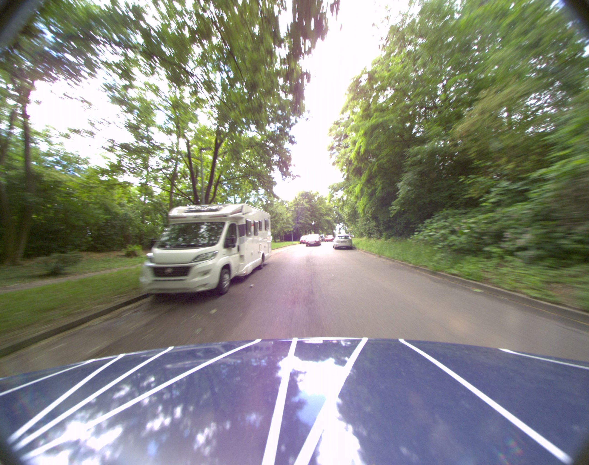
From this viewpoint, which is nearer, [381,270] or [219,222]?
[219,222]

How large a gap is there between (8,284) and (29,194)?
216 inches

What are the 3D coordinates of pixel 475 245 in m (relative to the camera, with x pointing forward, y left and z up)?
(6.51, -5.65, -0.32)

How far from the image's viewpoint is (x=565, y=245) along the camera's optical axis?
461 cm

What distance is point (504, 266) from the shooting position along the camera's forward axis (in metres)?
5.83

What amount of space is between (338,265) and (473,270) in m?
5.46

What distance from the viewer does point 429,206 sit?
11.4m

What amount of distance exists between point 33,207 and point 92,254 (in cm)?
499

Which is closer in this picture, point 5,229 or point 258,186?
point 5,229

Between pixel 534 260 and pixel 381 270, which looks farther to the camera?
pixel 381 270

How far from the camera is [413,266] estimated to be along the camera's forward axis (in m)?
8.26

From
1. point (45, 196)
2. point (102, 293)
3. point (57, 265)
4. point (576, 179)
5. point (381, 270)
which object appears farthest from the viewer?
point (45, 196)

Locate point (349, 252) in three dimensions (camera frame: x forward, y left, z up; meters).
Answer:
(16.62, -4.35, -1.44)

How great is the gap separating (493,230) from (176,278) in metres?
9.24

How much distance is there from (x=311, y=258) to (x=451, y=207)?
26.5 feet

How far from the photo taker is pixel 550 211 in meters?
4.96

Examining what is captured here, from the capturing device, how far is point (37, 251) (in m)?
12.4

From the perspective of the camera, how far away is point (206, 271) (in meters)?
4.94

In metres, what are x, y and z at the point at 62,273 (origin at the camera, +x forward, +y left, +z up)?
(10.07, 11.36, -1.87)

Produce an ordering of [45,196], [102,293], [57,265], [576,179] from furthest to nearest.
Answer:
[45,196] > [57,265] > [102,293] > [576,179]

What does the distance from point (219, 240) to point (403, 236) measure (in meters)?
13.0

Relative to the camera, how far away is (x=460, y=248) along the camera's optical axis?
6.71 meters

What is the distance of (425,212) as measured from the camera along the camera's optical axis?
10.7 metres
